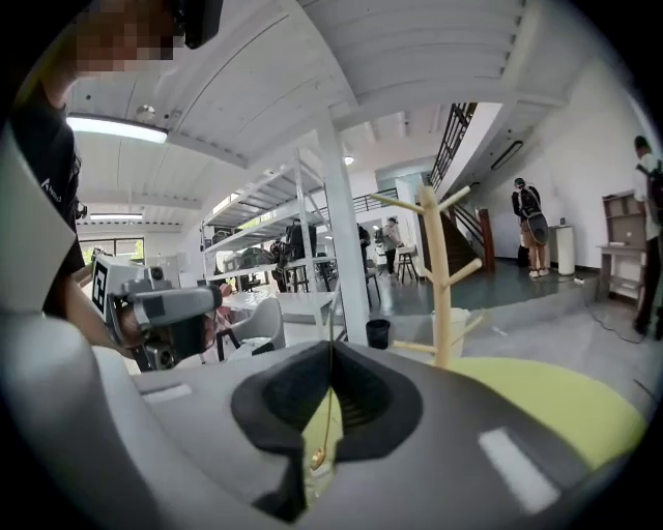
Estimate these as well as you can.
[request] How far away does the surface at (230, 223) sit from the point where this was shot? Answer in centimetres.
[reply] The distance from the camera to the surface at (230, 223) is 237.2 cm.
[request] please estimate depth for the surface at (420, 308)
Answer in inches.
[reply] The z-distance from the camera to the surface at (420, 308) is 70.9 in.
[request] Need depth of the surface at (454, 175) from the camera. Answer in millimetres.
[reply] Along the camera's viewing axis, the surface at (454, 175) is 3444 mm out.
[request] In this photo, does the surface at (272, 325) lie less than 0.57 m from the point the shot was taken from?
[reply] nope
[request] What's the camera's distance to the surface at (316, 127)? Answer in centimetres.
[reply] The surface at (316, 127) lies at roughly 166.7 cm from the camera.
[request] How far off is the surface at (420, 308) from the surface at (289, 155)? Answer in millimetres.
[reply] From the surface at (289, 155) to the surface at (420, 308) it is 2962 mm.
